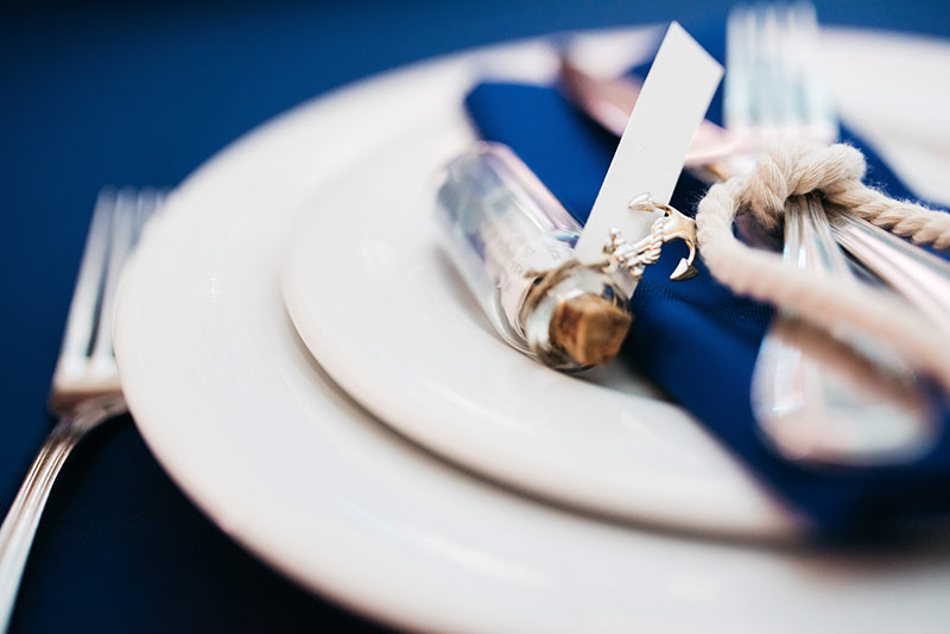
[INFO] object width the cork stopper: 1.6 centimetres
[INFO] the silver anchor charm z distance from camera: 19.3 centimetres
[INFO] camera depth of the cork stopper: 17.5 centimetres
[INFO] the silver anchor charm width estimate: 2.1 centimetres
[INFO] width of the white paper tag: 1.6 centimetres
